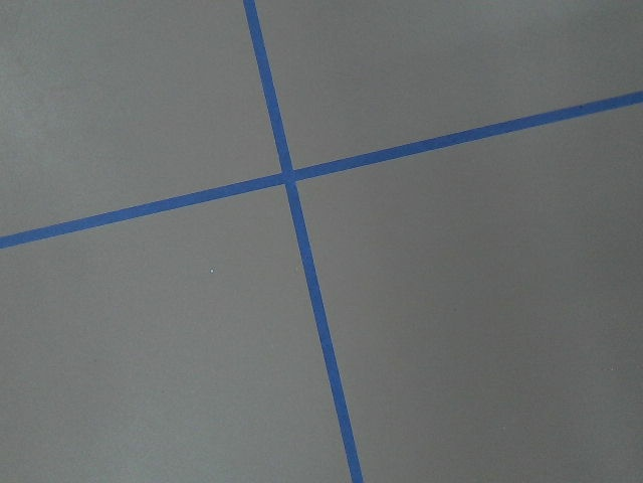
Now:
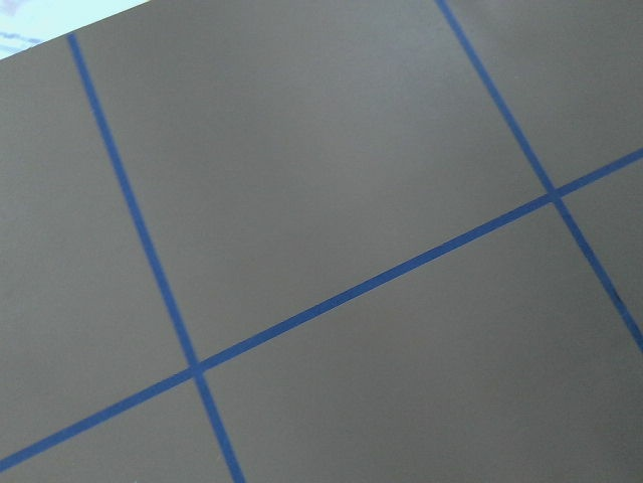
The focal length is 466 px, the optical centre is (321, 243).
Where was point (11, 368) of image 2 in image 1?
[98, 130]
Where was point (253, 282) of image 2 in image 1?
[368, 97]
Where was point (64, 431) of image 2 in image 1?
[146, 206]
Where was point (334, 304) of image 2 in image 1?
[450, 142]
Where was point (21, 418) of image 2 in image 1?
[104, 183]
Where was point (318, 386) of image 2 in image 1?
[413, 224]
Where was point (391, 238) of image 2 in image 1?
[532, 84]
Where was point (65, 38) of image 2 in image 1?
out of view
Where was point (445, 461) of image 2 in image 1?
[524, 326]
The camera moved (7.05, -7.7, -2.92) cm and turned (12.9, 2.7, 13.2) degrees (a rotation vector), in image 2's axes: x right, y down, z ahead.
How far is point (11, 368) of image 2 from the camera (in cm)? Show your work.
In image 1: (98, 130)
Lens distortion: small
Without the rotation = (98, 130) rotated by (-12.9, -2.7, -13.2) degrees = (66, 291)
Shift in y = 291 - 368 = -77 px
Pixels from centre = 291 - 243 = 48 px
Depth = (focal length * move down - pixels from centre * move ahead) / shift = (466 * (-7.7) - 48 * (-2.92)) / (-77) = (-3588.2 - (-140.16)) / (-77) = -3448.04 / (-77) = 44.8 cm
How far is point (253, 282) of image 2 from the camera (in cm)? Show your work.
In image 1: (368, 97)
Lens distortion: small
Without the rotation = (368, 97) rotated by (-12.9, -2.7, -13.2) degrees = (323, 202)
Shift in y = 202 - 282 = -80 px
Pixels from centre = 202 - 243 = -41 px
Depth = (focal length * move down - pixels from centre * move ahead) / shift = (466 * (-7.7) - (-41) * (-2.92)) / (-80) = (-3588.2 - 119.72) / (-80) = -3707.92 / (-80) = 46.3 cm
